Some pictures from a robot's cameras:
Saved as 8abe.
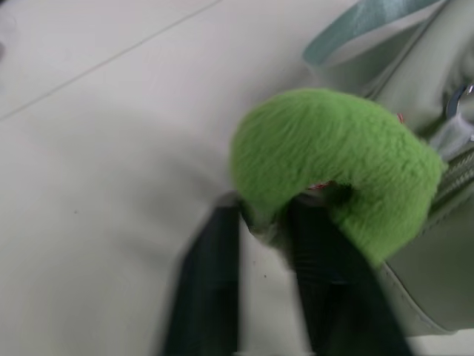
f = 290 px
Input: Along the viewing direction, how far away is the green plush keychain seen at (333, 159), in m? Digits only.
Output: 0.067
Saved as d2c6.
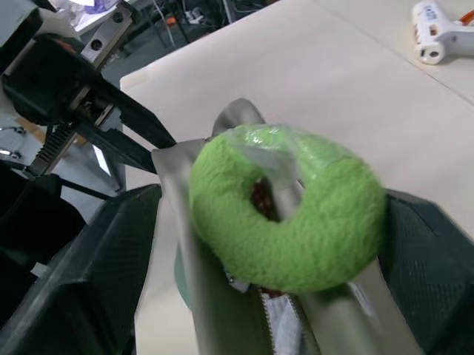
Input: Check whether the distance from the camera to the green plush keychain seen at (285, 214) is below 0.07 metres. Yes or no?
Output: No.
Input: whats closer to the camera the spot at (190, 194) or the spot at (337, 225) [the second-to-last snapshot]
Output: spot at (337, 225)
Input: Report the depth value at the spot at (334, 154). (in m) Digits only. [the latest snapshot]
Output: 0.087
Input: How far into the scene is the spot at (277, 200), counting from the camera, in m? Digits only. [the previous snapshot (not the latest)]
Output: 0.076
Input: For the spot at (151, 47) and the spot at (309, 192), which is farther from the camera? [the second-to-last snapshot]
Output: spot at (151, 47)
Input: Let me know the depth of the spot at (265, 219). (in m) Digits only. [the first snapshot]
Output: 0.081
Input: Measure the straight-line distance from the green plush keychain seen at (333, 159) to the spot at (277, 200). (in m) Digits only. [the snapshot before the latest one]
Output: 0.018
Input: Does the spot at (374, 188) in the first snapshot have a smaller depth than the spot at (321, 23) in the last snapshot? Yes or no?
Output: Yes.
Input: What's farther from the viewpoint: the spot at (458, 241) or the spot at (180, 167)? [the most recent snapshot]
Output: spot at (180, 167)
